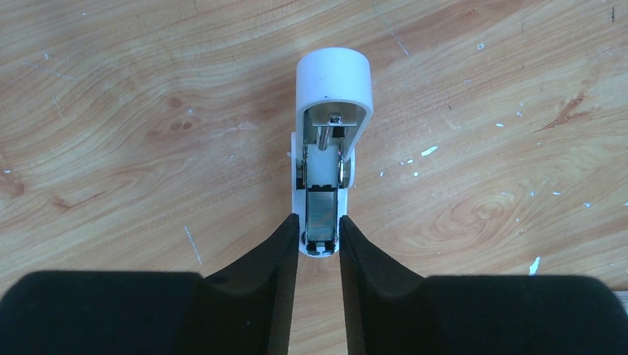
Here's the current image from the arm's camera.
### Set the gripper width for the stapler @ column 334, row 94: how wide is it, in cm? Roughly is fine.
3 centimeters.

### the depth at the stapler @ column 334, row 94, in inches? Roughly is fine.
3 inches.

